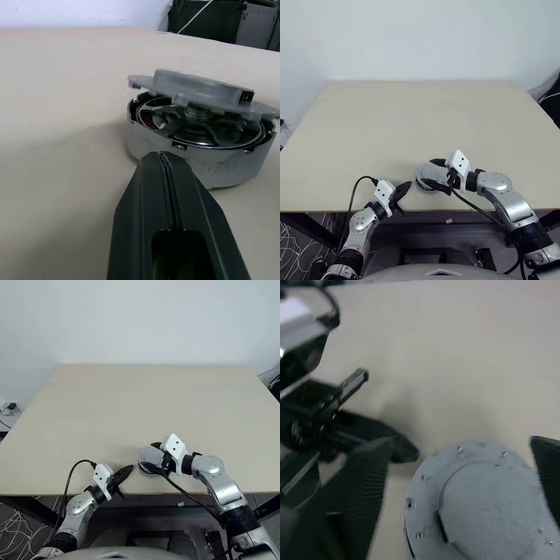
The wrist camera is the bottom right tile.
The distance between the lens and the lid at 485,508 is 12 centimetres.
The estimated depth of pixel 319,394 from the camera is 16 centimetres.
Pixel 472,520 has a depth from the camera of 12 centimetres.
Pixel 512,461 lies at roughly 14 centimetres from the camera.
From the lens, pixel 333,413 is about 17 centimetres away.
